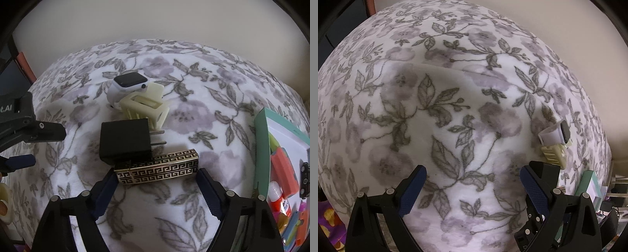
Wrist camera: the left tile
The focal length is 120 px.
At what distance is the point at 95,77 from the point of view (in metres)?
0.211

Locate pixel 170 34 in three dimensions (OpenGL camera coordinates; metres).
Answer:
(0.041, 0.318, -0.268)

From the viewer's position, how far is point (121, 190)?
4.48 inches

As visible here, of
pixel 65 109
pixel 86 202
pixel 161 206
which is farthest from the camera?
pixel 65 109

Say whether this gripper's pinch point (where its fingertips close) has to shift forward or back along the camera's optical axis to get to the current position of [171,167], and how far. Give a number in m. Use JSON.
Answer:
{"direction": "back", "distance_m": 0.024}

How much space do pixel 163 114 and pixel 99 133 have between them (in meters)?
0.088

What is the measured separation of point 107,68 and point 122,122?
7.39 inches

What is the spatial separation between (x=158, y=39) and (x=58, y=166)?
1.377ft

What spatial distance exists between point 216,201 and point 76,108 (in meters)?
0.234

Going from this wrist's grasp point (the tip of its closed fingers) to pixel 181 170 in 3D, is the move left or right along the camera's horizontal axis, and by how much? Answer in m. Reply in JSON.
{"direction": "right", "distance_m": 0.022}

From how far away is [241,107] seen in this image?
152mm

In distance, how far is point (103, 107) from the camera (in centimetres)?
16.7

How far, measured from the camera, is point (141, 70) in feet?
0.648

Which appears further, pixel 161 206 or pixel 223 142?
pixel 223 142

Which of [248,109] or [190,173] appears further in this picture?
[248,109]

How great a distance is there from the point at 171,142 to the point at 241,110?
0.410ft

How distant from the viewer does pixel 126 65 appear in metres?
0.210

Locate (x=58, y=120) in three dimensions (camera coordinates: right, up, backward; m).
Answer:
(-0.186, 0.029, -0.166)

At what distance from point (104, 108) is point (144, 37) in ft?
1.046

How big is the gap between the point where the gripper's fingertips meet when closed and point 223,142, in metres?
0.085

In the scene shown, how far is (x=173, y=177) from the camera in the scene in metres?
0.118

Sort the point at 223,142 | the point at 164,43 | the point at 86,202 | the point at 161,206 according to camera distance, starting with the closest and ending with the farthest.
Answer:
the point at 86,202
the point at 161,206
the point at 223,142
the point at 164,43

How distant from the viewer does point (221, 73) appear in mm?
189

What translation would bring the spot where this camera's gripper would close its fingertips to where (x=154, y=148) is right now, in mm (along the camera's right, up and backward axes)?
(-4, 23, -4)

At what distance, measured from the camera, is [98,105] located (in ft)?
0.556

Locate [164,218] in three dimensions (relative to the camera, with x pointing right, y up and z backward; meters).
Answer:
(0.008, -0.082, -0.099)

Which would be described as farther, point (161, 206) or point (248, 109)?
point (248, 109)
